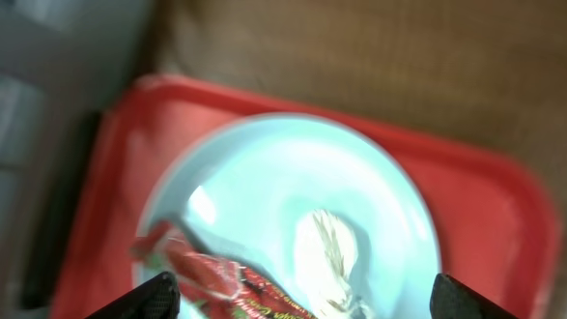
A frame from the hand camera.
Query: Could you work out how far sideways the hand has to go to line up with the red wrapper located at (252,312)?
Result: Roughly 3.3 cm left for the red wrapper located at (252,312).
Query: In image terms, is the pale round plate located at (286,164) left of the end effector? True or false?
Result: true
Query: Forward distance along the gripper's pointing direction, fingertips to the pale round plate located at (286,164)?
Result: Still 11.8 cm.
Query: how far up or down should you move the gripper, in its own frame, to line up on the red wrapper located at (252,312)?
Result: The gripper's vertical error to the red wrapper located at (252,312), expressed in its own frame, is 9.0 cm down.
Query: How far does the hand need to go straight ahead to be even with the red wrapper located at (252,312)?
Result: Around 7.0 cm to go.
